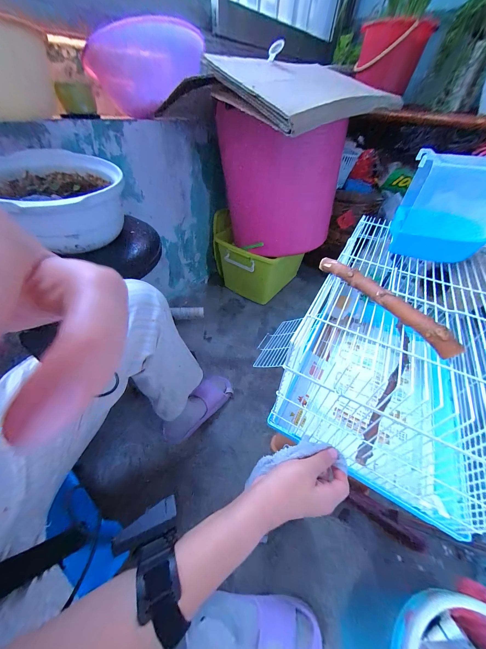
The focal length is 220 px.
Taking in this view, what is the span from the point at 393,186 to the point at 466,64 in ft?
1.145

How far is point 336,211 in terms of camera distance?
1017 millimetres

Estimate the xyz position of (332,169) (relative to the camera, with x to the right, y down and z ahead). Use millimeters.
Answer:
(284, -493, 685)

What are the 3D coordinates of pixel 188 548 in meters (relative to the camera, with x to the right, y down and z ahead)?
(-0.058, 0.235, 0.227)

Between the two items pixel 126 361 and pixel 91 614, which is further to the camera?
pixel 126 361

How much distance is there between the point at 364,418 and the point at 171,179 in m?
1.000

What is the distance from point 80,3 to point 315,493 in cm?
116.8

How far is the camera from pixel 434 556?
20.65 inches

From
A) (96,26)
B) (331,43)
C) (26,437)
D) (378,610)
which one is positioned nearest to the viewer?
(26,437)

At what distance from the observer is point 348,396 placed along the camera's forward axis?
0.488 meters

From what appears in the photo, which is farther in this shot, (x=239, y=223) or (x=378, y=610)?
(x=239, y=223)

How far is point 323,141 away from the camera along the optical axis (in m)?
0.565

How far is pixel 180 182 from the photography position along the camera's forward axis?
0.847 m

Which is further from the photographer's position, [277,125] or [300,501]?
[277,125]

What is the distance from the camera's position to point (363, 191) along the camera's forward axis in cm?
97.9

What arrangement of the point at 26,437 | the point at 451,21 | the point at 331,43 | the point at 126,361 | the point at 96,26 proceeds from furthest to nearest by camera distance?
the point at 331,43, the point at 451,21, the point at 96,26, the point at 126,361, the point at 26,437

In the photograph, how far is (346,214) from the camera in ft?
3.351

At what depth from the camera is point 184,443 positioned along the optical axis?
0.685 meters

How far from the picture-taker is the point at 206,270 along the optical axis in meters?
1.147

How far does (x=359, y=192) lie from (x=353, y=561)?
1279mm

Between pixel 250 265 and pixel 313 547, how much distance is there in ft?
3.089

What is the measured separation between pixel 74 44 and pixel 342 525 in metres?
1.505

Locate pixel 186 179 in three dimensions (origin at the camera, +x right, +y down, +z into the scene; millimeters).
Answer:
(-220, -568, 849)
